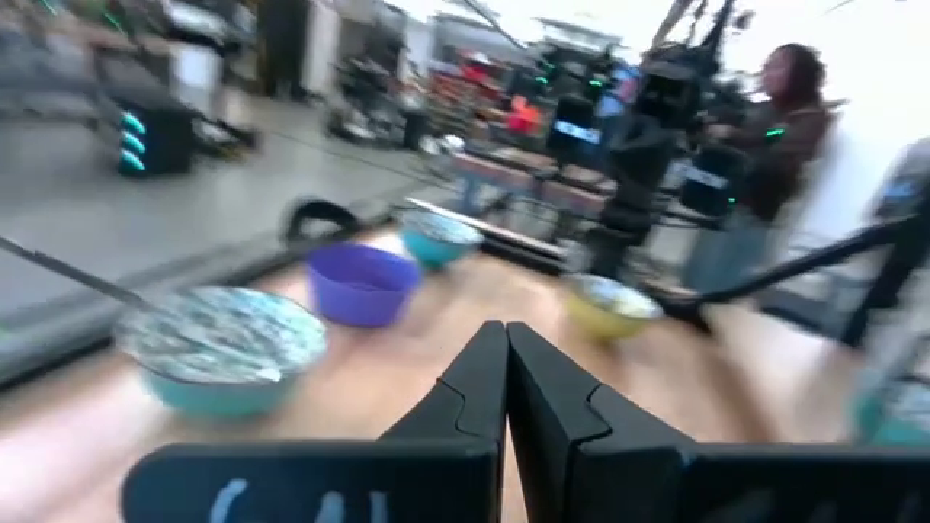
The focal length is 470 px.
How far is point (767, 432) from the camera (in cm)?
48.6
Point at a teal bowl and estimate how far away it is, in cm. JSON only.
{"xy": [454, 244], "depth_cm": 62.7}
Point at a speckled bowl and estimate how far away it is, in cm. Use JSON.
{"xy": [224, 343], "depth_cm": 35.6}
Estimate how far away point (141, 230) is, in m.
2.460
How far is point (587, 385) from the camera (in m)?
0.074
